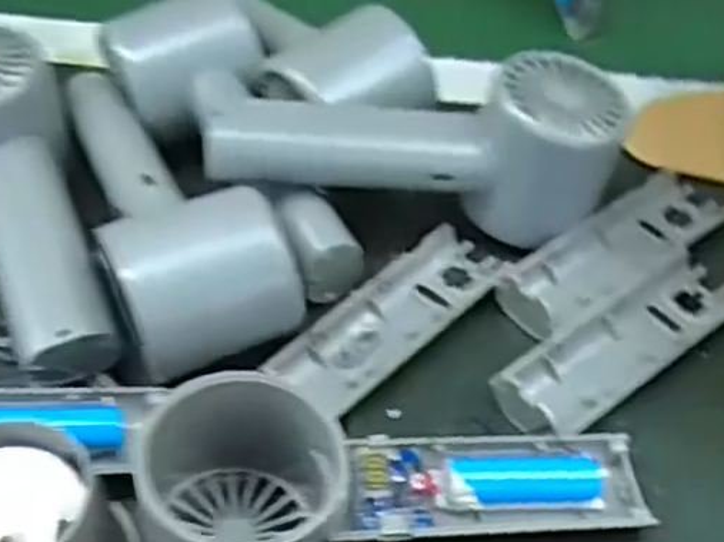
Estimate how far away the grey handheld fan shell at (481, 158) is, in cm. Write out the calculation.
Endpoints: (203, 168), (623, 142)
Actual size ~ 16.4 cm
Size in the image = sqrt((623 - 203)**2 + (168 - 142)**2) = 421 px
Focal length ~ 940 px
Distance from the camera = focal length * actual size / size in the image = 940 * 16.4 / 421 = 36.6 cm
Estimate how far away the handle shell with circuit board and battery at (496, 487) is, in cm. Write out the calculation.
Endpoints: (343, 526), (659, 522)
Actual size ~ 10.1 cm
Size in the image = sqrt((659 - 343)**2 + (526 - 522)**2) = 316 px
Distance from the camera = focal length * actual size / size in the image = 940 * 10.1 / 316 = 30.0 cm
